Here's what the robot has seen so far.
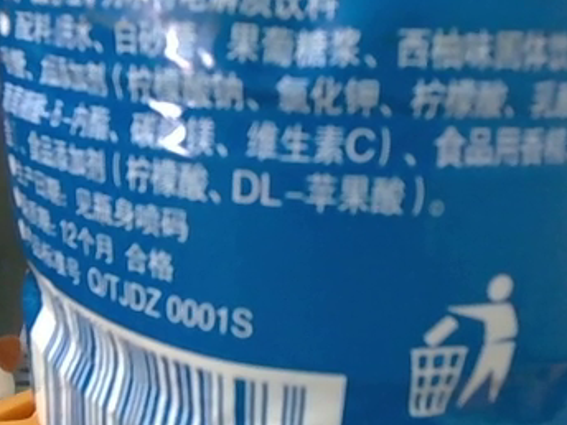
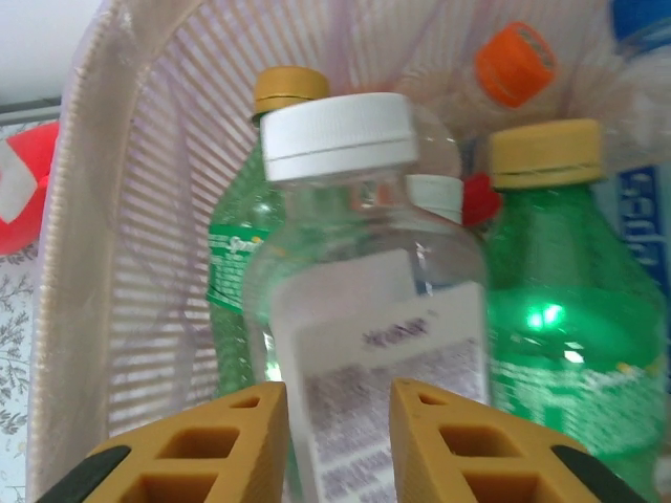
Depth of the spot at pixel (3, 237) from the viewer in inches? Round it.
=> 16 inches
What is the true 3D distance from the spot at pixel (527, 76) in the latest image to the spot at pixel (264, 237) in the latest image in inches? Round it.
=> 5 inches
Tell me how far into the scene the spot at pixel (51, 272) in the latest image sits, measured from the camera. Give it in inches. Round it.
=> 5 inches
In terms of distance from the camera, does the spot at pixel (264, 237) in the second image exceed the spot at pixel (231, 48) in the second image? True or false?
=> False
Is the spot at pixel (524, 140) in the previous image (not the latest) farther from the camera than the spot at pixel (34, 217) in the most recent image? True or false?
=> False
